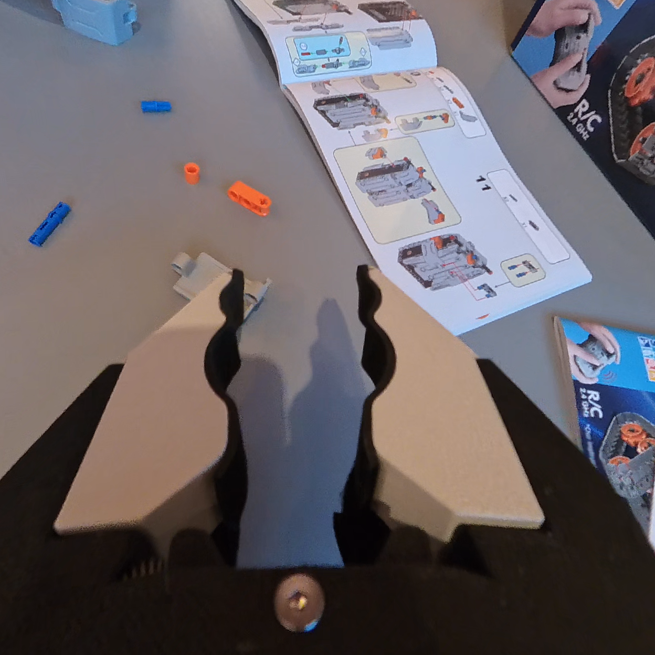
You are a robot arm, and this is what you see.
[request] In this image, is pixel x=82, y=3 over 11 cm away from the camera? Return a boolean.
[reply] true
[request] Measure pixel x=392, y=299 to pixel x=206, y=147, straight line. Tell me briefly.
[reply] Straight line: 17.1 cm.
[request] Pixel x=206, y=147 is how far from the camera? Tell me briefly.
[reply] Roughly 22.9 cm from the viewpoint.
